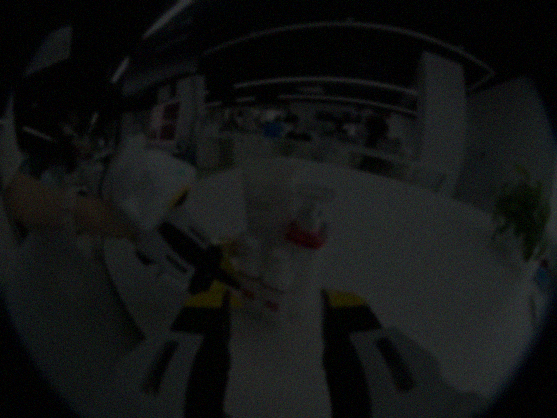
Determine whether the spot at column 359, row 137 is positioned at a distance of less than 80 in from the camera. No.
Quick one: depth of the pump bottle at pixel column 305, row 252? Close to 6.5 in.
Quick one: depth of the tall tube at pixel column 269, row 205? About 7.2 in.
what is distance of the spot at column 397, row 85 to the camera Its depth is about 119.2 in.
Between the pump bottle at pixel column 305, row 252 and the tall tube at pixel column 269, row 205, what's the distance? 2.3 in
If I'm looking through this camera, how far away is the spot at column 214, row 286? Maybe 6.9 in.
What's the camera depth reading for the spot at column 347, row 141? The depth is 136.1 in.
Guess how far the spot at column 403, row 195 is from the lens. Maybe 26.1 in.
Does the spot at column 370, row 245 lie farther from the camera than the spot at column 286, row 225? Yes.
